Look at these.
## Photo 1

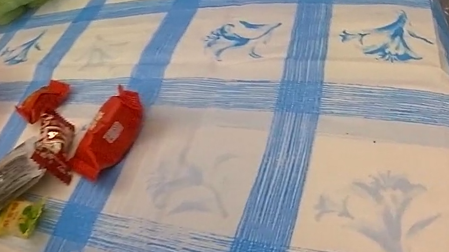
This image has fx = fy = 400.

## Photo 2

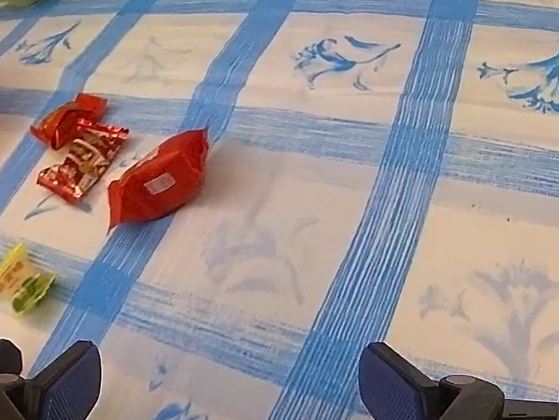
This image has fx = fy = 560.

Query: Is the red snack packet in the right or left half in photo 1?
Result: Left
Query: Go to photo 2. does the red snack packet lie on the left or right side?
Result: Left
